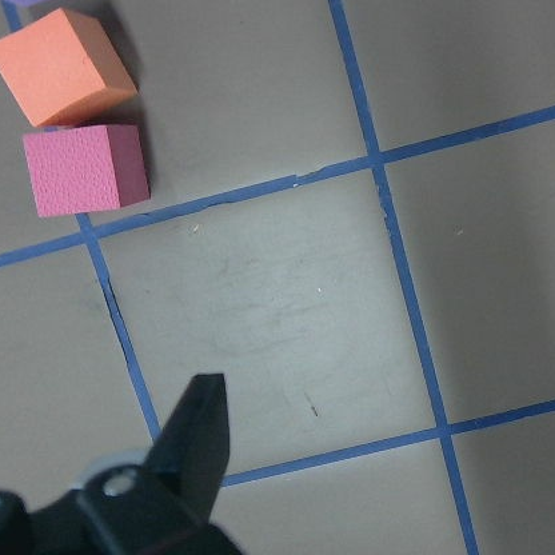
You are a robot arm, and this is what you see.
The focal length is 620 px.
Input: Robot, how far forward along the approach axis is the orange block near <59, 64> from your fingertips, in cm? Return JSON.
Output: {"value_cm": 28.8}
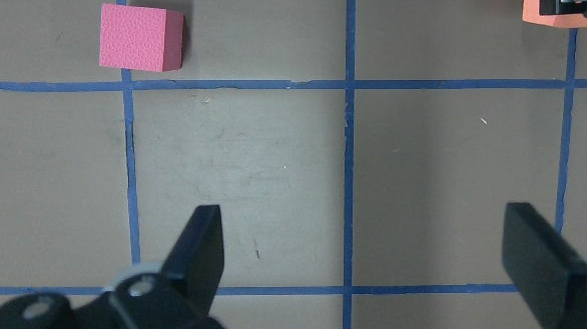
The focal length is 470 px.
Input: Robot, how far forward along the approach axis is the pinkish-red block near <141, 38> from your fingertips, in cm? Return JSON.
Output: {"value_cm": 29.0}
